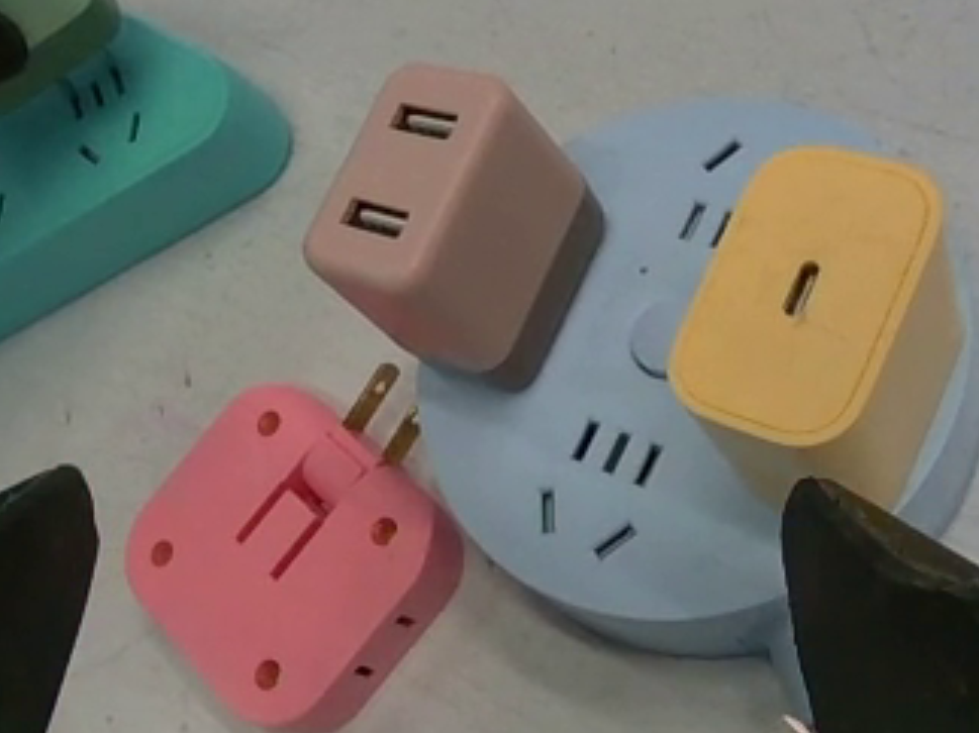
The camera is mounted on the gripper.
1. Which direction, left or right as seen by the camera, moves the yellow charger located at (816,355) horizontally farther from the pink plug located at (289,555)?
right
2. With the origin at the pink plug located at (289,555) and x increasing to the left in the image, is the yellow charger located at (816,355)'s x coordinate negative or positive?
negative
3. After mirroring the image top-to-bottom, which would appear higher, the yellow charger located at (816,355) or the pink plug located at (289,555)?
the pink plug
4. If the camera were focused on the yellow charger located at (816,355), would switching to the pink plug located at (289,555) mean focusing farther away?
yes
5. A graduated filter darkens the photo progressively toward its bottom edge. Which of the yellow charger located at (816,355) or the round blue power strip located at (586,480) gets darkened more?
the round blue power strip
